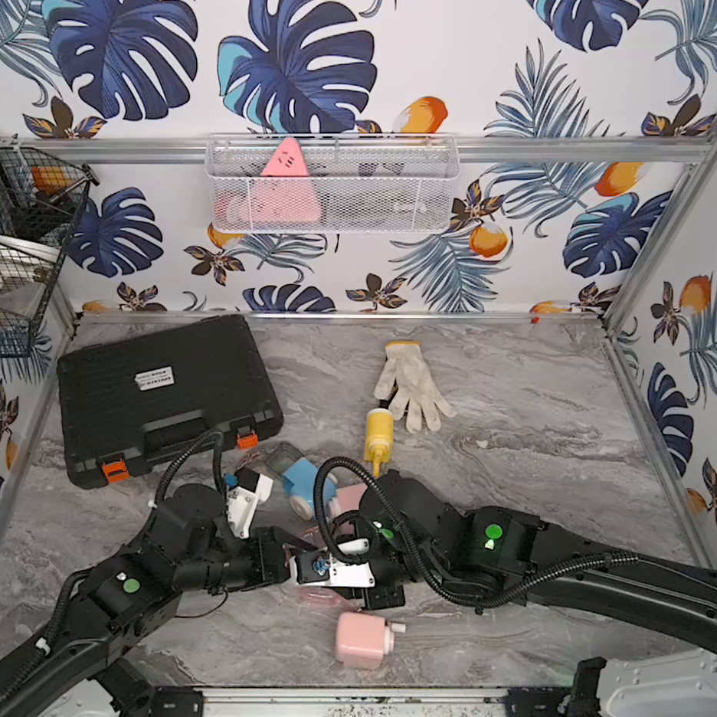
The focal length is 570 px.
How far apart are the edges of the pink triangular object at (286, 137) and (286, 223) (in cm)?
13.2
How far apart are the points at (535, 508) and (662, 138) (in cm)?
65.4
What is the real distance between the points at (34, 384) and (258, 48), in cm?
75.8
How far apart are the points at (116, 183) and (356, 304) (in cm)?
54.4
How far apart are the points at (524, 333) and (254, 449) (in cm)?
63.5
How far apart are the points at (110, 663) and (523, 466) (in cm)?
74.4
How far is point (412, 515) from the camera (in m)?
0.544
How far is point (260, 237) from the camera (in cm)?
113.1
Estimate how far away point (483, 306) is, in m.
1.277
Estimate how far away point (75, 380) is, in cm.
105.2
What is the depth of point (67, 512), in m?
0.965
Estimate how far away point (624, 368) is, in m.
1.213
